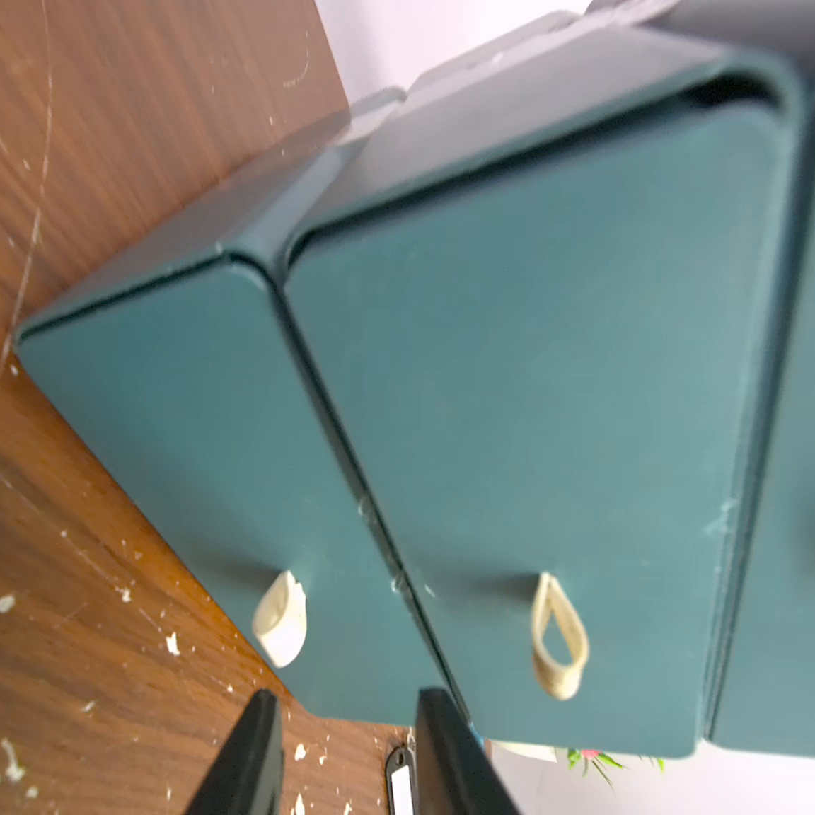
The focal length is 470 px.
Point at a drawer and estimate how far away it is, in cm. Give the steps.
Position in the image: (530, 315)
Endpoints: (304, 341), (748, 415)
Apparent span = sqrt((748 - 304)^2 + (415 - 341)^2) = 450 px
Real span: about 7.6 cm
Distance from the camera = focal length * real span / apparent span = 470 * 7.6 / 450 = 7.9 cm
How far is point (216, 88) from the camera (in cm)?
22.2
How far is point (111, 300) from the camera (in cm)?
10.0
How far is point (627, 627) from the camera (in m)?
0.12
